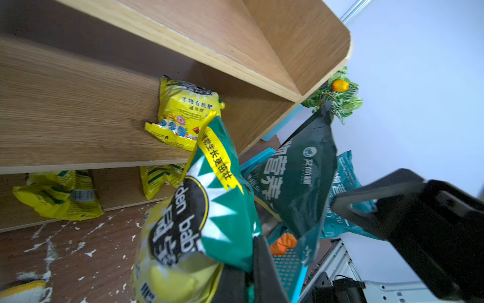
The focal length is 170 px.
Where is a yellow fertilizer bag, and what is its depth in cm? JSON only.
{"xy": [187, 102], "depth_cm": 24.6}
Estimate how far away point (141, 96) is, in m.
0.250
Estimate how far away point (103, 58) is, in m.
0.240
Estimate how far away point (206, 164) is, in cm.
7.9
